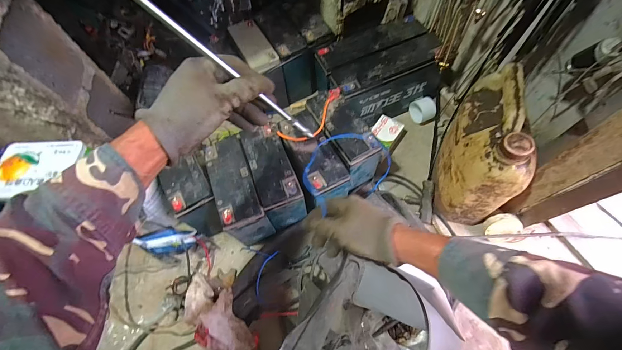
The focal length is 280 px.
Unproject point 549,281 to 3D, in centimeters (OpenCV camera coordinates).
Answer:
(20.2, 9.0, 23.4)

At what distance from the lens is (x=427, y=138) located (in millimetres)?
706

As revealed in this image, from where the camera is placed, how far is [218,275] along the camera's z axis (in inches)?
23.48

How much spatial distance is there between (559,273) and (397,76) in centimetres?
48.1

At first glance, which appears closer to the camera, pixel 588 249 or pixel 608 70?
pixel 608 70

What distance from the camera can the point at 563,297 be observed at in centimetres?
22.2

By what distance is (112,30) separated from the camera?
2.870 ft

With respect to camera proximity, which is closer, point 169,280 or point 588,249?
point 169,280

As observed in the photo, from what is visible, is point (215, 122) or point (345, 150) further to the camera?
point (345, 150)

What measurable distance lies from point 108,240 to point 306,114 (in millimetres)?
408

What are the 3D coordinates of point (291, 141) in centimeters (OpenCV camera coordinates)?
(-3.8, -6.5, 54.2)

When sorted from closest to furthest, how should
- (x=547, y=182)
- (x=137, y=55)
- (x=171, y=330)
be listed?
(x=547, y=182) < (x=171, y=330) < (x=137, y=55)

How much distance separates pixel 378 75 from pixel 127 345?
0.75m

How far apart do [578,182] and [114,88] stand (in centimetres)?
95.4

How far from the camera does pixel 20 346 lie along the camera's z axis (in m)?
0.20

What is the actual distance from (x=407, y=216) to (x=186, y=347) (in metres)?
0.52

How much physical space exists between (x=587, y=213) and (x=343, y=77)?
2.146 ft

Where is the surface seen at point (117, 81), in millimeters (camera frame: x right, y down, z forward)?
(-537, -259, 769)

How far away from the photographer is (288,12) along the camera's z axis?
0.71 meters

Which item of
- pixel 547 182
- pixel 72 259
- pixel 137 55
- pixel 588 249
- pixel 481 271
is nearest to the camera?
pixel 72 259

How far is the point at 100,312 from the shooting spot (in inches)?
10.06

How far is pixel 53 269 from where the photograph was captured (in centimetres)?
21.3

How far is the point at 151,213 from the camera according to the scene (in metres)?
0.55
